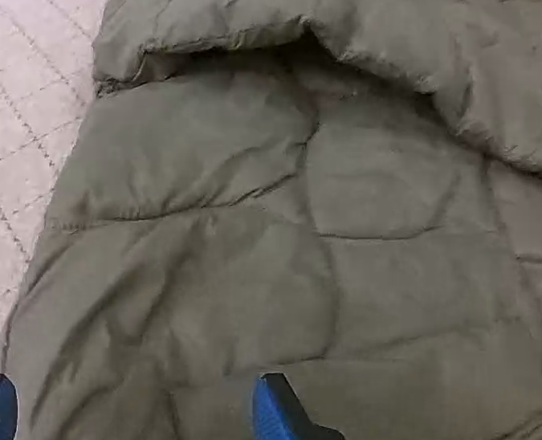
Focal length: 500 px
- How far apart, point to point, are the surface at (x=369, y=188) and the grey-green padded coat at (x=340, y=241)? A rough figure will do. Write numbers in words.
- Thirty-one millimetres.
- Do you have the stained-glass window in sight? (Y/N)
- N.
